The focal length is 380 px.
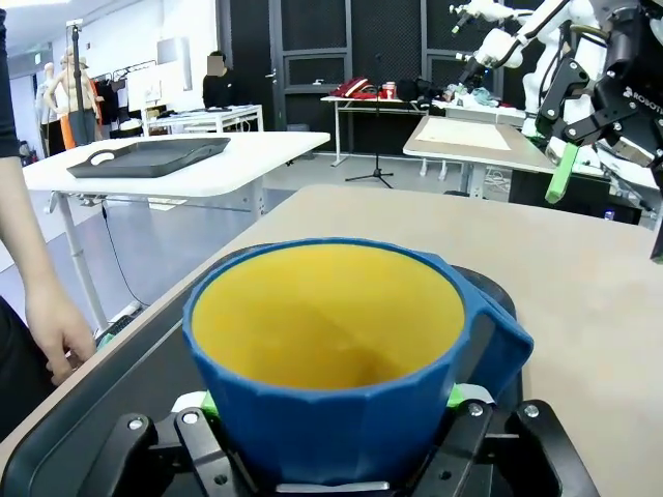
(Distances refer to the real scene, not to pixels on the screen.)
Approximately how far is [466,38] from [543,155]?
3.151 meters

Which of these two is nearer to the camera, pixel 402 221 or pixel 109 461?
pixel 109 461

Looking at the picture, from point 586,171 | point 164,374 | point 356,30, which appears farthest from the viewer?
point 356,30

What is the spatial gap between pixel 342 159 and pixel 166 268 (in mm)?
2905

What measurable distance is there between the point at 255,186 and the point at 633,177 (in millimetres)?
1463

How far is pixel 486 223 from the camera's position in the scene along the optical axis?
0.452 m

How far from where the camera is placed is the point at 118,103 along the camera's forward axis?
4644mm

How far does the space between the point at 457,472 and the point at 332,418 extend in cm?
3.4

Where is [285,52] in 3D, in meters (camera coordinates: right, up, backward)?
(-0.574, 2.600, -4.304)

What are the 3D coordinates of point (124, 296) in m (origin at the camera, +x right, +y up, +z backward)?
(-1.121, -0.227, -1.832)

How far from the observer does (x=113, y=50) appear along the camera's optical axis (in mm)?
4617

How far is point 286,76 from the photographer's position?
4.444 metres

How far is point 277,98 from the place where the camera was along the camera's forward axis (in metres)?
4.604

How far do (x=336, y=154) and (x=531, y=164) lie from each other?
11.560 ft

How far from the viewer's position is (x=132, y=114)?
11.859 ft

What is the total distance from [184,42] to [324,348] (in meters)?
5.722

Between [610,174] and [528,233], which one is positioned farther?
[610,174]

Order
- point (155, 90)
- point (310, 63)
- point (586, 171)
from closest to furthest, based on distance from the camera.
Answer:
point (586, 171) < point (155, 90) < point (310, 63)

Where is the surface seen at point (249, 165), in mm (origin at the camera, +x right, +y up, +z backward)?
(-171, 190, -763)

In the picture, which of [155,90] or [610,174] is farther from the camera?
[155,90]

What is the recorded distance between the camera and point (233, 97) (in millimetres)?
4137

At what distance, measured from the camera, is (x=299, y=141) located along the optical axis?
97.9cm

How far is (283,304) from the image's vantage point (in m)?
0.128
